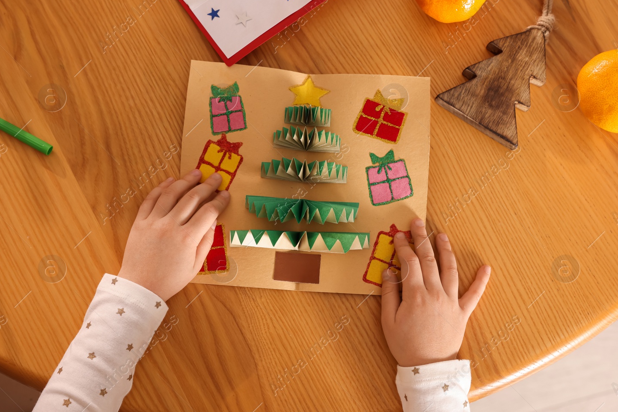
From this photo, how wide is the paper craft card in background at x=352, y=153 in cm? Just the number.
22.3
What's the depth to the paper craft card in background at x=352, y=153 in cm? Just the number.
42.1
